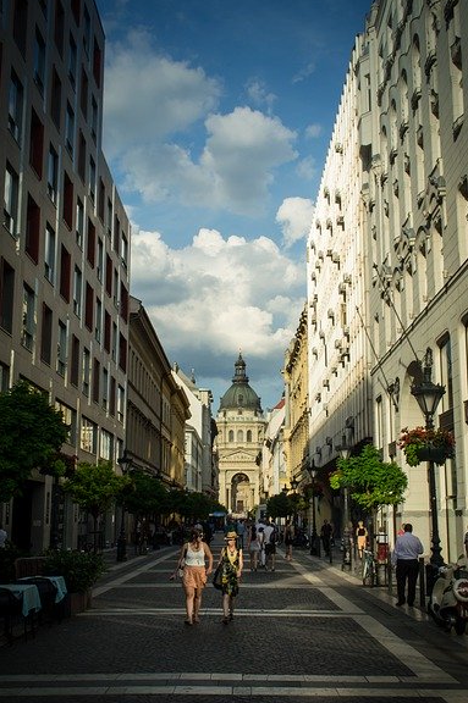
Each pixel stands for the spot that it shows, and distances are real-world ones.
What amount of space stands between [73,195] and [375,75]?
51.7ft

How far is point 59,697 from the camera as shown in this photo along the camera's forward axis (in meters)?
8.50

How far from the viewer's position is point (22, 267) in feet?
92.0

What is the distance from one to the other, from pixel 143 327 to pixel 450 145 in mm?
36847

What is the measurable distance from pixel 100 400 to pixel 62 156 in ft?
46.7

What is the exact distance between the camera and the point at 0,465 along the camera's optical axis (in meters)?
16.2

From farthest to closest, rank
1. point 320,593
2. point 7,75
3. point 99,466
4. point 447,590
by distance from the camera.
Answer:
point 99,466
point 7,75
point 320,593
point 447,590

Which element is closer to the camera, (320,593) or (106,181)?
(320,593)

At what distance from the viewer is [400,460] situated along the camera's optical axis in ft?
114

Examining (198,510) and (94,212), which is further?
(198,510)

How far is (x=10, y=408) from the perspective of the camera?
17392 mm

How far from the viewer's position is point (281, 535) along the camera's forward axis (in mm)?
65757

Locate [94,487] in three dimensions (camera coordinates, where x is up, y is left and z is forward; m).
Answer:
(-4.99, 5.10, 31.35)

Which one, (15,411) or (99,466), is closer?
(15,411)

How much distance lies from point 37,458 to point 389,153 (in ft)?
82.6

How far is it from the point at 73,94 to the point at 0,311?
1495 centimetres

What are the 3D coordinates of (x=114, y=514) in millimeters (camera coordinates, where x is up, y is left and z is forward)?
(-9573, 7026, 50190)

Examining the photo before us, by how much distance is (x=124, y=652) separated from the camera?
37.1 ft

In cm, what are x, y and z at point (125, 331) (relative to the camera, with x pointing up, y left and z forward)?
(126, 683, 5384)

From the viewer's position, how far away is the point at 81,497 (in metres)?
31.4

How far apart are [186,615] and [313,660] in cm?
517

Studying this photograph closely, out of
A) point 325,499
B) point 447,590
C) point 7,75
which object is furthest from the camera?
point 325,499

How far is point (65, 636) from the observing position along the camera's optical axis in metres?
12.9
